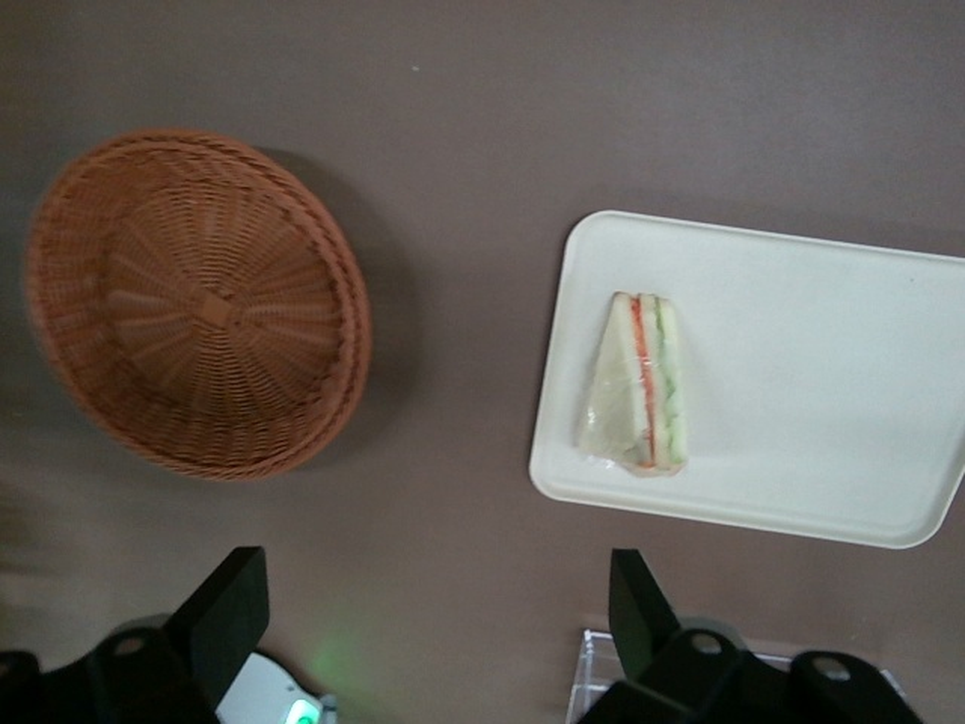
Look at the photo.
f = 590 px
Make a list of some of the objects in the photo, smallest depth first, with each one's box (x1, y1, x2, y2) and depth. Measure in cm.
wrapped sandwich: [577, 293, 686, 475], 44.4 cm
white rectangular tray: [529, 211, 965, 548], 50.2 cm
brown wicker basket: [27, 130, 371, 480], 51.1 cm
clear plastic container: [565, 629, 905, 724], 62.0 cm

